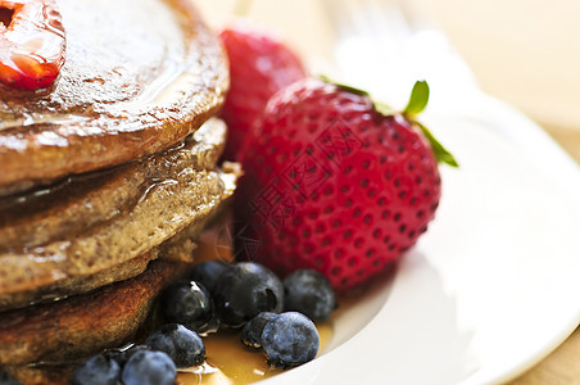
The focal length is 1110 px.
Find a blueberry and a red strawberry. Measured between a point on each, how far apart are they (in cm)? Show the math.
Blueberry: at (247, 293), depth ≈ 19.1 cm
Red strawberry: at (338, 182), depth ≈ 20.6 cm
Difference across the image ≈ 2.5 cm
Depth difference = 20.6 − 19.1 = 1.5 cm
Total distance = √(difference across the image² + depth difference²) = √(2.5² + 1.5²) = 2.9 cm
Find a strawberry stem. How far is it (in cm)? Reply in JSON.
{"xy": [408, 113], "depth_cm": 21.3}
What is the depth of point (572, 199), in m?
0.225
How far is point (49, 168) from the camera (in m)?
0.164
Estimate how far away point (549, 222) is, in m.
0.221
